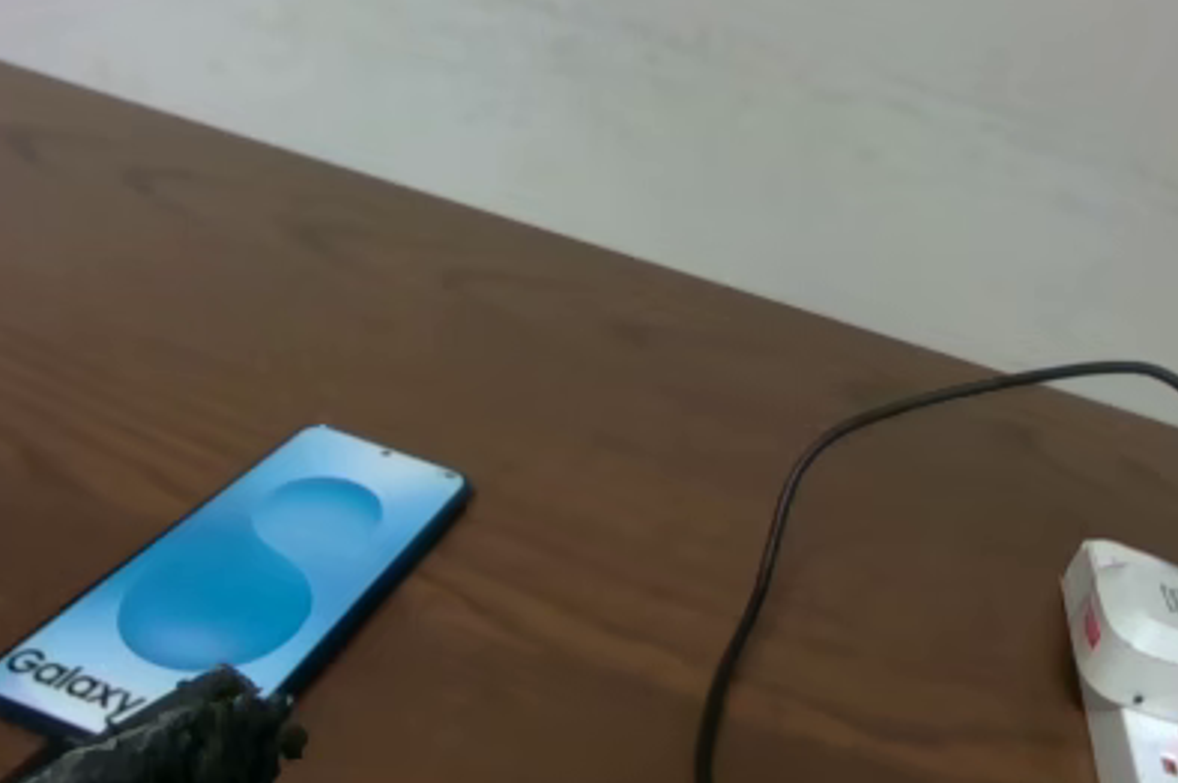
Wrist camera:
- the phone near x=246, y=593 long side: 152 millimeters
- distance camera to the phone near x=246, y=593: 308 millimeters
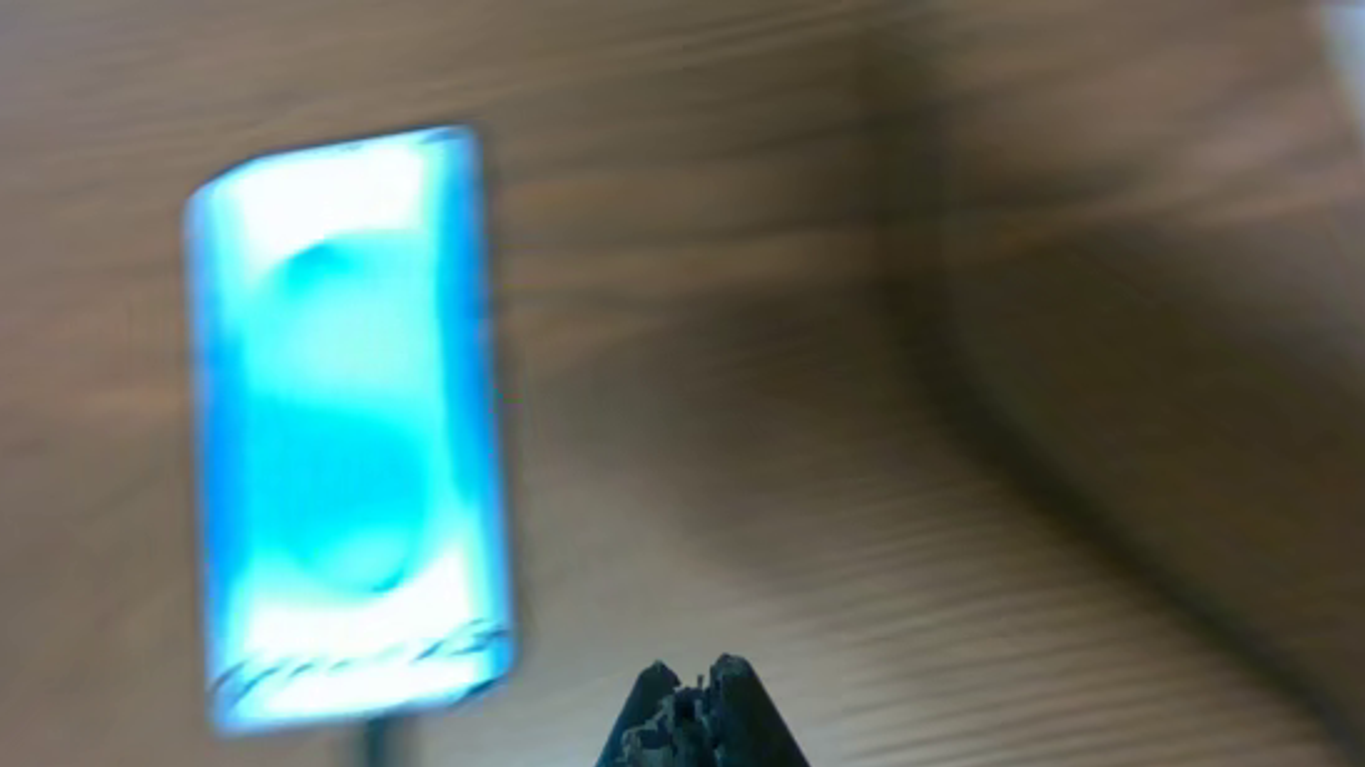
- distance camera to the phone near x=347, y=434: 221 millimeters
